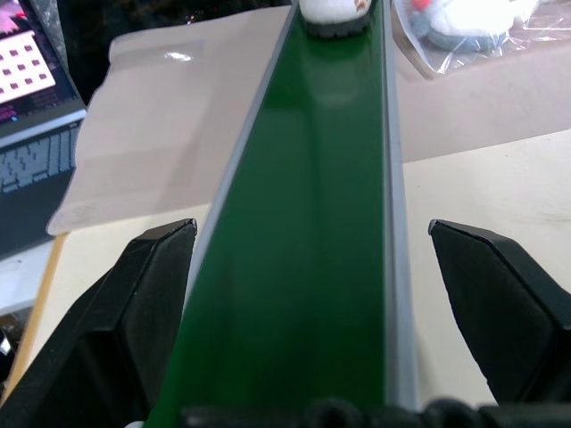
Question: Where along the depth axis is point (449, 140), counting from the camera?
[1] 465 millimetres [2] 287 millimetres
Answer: [2] 287 millimetres

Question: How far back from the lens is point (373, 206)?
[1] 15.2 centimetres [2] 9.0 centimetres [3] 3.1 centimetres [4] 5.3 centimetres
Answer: [1] 15.2 centimetres

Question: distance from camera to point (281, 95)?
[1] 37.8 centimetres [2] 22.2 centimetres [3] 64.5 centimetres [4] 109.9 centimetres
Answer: [2] 22.2 centimetres

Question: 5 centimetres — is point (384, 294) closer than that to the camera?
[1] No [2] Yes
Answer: [1] No

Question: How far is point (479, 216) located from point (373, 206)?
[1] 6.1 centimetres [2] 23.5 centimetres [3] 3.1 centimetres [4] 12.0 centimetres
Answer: [4] 12.0 centimetres

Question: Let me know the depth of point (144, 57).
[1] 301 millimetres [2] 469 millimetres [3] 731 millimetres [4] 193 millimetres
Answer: [2] 469 millimetres

